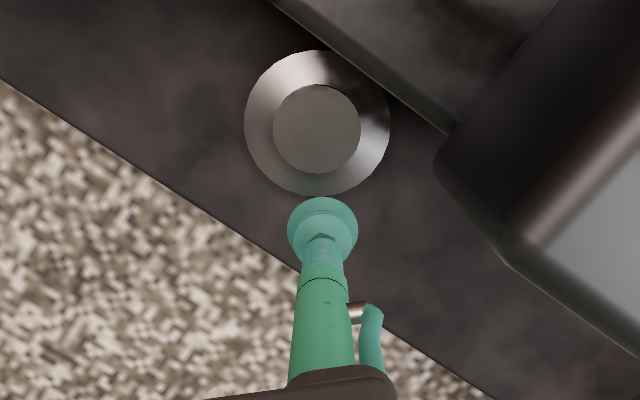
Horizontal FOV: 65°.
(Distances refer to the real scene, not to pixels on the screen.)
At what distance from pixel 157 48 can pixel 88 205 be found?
12.2 centimetres

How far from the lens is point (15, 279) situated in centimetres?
36.3

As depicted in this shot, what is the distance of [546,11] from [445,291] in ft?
0.639

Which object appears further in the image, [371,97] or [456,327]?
[456,327]

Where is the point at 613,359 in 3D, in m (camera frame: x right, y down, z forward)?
(0.214, 0.116, 0.365)

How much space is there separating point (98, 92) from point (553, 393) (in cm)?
38.1

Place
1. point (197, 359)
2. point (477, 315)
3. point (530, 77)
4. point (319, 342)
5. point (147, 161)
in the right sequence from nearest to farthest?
point (319, 342)
point (530, 77)
point (147, 161)
point (477, 315)
point (197, 359)

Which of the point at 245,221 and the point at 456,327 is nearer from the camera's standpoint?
the point at 245,221

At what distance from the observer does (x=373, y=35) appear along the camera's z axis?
0.227 m

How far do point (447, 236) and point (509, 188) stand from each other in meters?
0.183

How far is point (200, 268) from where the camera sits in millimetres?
360

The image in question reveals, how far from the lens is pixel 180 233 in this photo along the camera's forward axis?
35.2 cm

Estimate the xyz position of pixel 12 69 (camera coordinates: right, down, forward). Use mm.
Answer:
(-187, -79, 306)

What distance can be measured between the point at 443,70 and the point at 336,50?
0.166 feet

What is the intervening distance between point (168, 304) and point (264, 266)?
0.078 meters

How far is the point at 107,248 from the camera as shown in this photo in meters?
0.355

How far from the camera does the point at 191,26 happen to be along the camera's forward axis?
29.7 cm

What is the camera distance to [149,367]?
38.6 cm

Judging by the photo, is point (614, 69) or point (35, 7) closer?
point (614, 69)

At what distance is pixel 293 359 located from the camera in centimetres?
13.0

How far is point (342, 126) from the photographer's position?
293mm

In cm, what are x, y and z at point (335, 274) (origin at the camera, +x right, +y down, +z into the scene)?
(0.5, 2.5, 17.1)

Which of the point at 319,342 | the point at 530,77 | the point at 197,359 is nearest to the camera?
the point at 319,342
